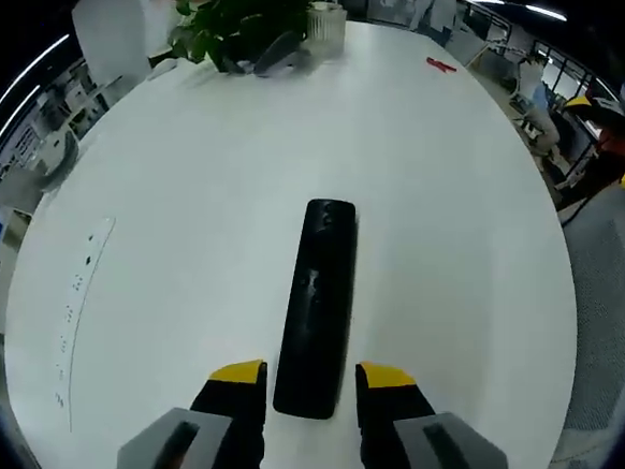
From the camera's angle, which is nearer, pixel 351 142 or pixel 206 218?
pixel 206 218

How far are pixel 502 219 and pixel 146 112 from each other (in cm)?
60.4

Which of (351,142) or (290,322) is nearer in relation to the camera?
(290,322)

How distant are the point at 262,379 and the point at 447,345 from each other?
0.127 meters

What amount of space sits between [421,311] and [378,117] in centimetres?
22.8

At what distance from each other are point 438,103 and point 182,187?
0.383 m

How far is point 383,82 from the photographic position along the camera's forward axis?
311mm

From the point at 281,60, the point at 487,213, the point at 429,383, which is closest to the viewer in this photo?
the point at 429,383

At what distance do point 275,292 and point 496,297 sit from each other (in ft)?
0.594

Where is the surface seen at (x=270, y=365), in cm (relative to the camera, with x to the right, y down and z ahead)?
(-2.8, 8.4, 12.8)

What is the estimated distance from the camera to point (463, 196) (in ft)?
0.618

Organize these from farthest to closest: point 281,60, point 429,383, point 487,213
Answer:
1. point 281,60
2. point 487,213
3. point 429,383

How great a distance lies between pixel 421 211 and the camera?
0.180 m

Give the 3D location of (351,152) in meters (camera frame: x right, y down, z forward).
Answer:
(0.039, -0.082, 0.215)

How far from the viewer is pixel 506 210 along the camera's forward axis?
180 millimetres

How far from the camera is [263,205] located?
187 millimetres

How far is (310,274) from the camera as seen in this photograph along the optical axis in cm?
14.6

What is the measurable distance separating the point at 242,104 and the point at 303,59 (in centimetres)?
21.8

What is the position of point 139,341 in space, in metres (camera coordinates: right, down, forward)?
(-0.145, 0.086, 0.132)

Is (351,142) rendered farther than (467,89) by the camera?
No

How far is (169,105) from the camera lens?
31.7 centimetres

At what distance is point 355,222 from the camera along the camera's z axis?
17.6cm

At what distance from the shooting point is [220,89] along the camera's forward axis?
1.043 feet
